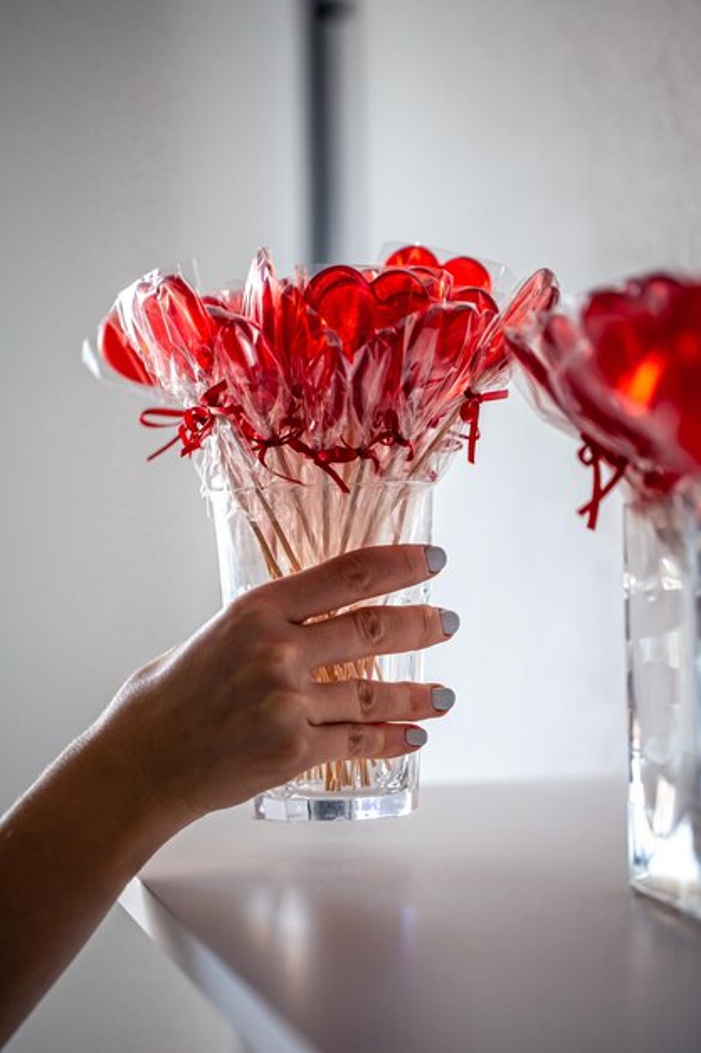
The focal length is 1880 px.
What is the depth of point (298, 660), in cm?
81.4
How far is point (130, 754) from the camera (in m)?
0.806
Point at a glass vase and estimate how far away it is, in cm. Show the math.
Location: (301, 545)
Edge pixels: (311, 485), (355, 818)
Apparent size = sqrt((355 - 311)^2 + (818 - 485)^2) = 336 px
Actual size: about 15.8 cm
Depth = focal length * actual size / apparent size = 1880 * 15.8 / 336 = 88.4 cm
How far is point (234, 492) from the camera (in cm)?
89.6
